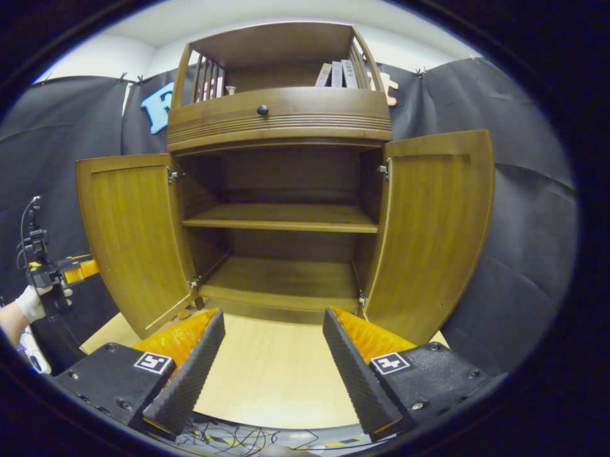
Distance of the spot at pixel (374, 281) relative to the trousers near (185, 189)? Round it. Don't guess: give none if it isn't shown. none
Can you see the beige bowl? no
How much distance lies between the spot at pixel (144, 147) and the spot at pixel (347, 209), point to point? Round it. Roughly 103 cm in a straight line.
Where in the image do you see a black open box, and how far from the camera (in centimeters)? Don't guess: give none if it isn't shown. none
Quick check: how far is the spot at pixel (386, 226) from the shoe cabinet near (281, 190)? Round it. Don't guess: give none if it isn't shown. Straight line: 49 cm.
